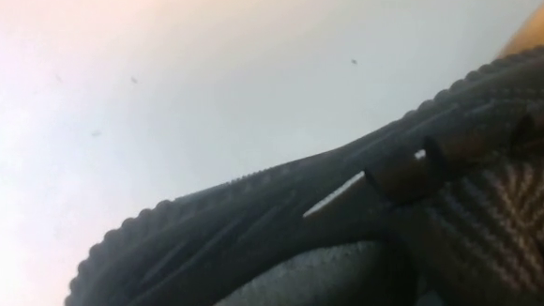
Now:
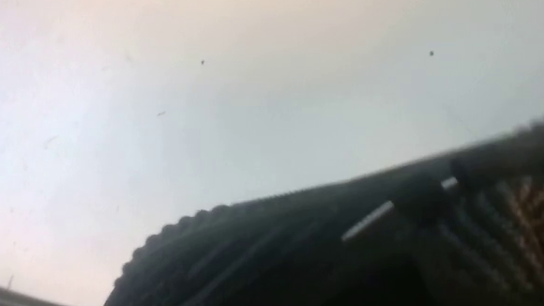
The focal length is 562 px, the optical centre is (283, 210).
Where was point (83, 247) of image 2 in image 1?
[29, 277]
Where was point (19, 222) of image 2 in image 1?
out of view
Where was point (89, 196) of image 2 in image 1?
[32, 225]
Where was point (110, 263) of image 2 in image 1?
[57, 291]
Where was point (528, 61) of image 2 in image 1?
[449, 69]
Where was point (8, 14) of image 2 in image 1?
out of view
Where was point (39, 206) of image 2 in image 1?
out of view
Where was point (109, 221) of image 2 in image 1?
[53, 249]
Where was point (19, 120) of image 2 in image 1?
out of view
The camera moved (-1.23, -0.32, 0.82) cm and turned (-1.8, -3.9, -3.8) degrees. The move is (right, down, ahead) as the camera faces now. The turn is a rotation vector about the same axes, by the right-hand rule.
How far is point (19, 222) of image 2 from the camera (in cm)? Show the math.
Match in image 1: out of view, so can't triangulate
Depth: about 47.2 cm
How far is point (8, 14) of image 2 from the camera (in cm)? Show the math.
Match in image 1: out of view, so can't triangulate
Depth: about 47.1 cm
